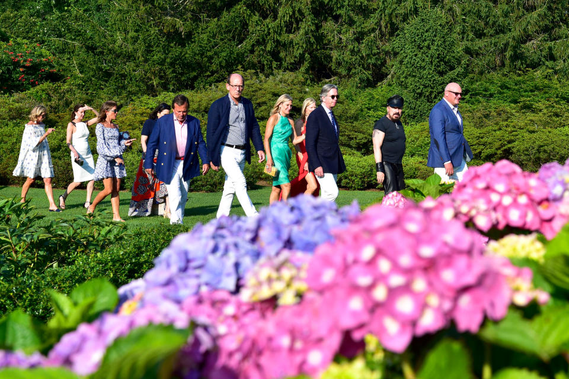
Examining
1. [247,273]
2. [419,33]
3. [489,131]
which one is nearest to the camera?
[247,273]

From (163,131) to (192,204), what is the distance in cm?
423

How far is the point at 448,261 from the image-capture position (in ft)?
3.51

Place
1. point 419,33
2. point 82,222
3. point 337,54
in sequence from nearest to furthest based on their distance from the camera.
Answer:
point 82,222, point 419,33, point 337,54

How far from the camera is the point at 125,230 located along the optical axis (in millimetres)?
5312

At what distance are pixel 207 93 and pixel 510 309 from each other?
842 inches

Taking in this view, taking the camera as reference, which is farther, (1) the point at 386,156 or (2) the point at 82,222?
(1) the point at 386,156

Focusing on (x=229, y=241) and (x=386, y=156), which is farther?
(x=386, y=156)

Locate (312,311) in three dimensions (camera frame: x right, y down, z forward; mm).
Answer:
(56, 247, 1154)

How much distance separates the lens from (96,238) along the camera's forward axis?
5.01 metres

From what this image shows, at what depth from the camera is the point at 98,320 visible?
4.36 feet

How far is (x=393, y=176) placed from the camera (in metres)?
6.87

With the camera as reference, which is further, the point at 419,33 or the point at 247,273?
the point at 419,33

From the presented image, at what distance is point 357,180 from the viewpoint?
49.3ft

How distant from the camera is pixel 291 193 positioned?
9125 millimetres

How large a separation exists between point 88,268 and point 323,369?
3.39 meters

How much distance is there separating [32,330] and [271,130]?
24.5ft

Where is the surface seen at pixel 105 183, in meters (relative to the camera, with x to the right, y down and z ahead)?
(-2.93, -0.10, 9.38)

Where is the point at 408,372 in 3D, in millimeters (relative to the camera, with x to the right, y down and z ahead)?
(244, 361, 1131)

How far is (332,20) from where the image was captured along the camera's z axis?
28141 mm

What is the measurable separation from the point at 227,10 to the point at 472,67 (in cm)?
1213

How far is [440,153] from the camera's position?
23.6 feet

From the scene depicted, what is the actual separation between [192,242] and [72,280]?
2.83m
